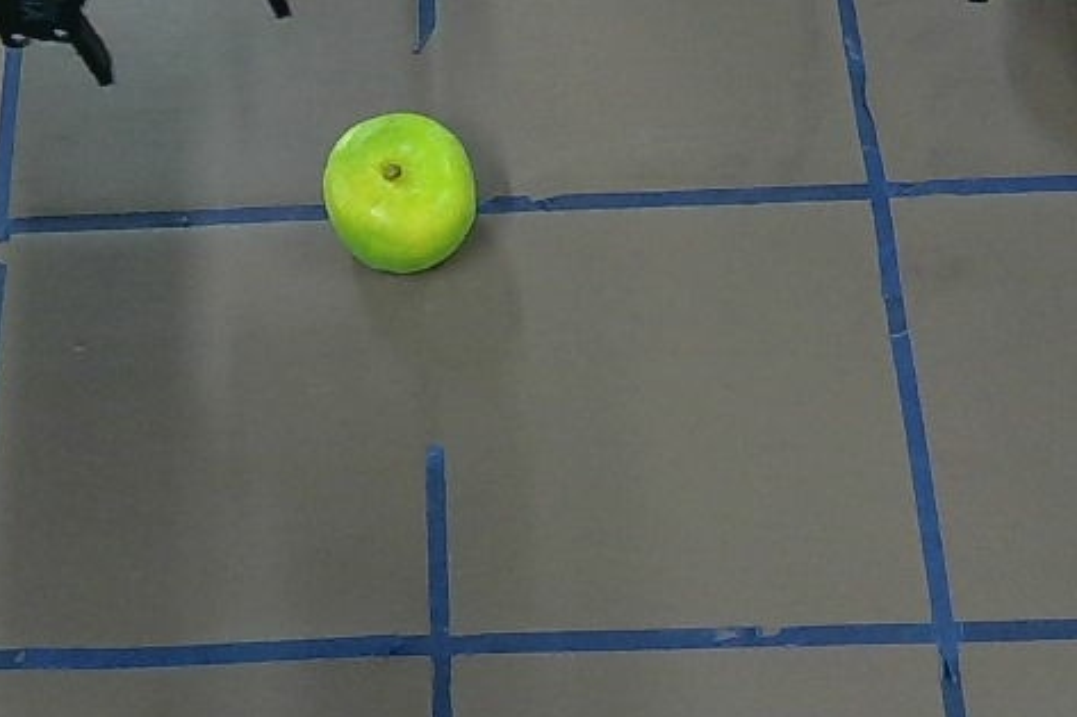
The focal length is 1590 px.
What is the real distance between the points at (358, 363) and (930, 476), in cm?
29.9
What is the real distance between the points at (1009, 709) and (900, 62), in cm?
35.6
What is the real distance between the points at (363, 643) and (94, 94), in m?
0.353
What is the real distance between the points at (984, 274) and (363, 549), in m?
0.364
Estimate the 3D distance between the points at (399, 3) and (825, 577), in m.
0.402
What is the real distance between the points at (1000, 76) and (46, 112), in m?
0.547
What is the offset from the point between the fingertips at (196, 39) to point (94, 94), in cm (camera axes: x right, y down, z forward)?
-7.9, 1.3, 15.3
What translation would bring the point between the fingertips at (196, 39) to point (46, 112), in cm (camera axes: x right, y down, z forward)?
-10.7, 2.4, 15.2
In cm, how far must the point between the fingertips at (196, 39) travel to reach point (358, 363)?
19.6
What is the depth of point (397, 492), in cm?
82.2
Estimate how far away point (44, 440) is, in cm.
83.9
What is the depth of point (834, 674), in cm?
77.0
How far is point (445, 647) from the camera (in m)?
0.783
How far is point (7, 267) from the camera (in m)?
0.880
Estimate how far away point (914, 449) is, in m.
0.812
